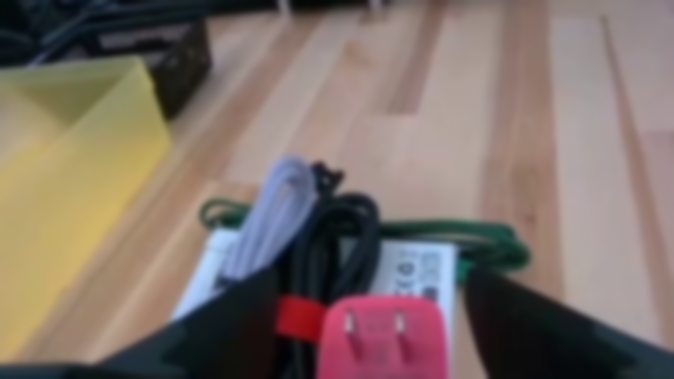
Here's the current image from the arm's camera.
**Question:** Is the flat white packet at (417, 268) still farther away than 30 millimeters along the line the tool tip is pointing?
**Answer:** Yes

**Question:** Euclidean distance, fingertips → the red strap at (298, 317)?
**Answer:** 40 millimeters

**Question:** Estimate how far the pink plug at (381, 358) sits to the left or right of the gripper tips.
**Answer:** Right: 2 millimeters

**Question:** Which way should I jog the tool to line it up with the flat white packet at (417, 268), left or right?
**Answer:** Right

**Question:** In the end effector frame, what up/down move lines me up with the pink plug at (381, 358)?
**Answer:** Down: 19 millimeters

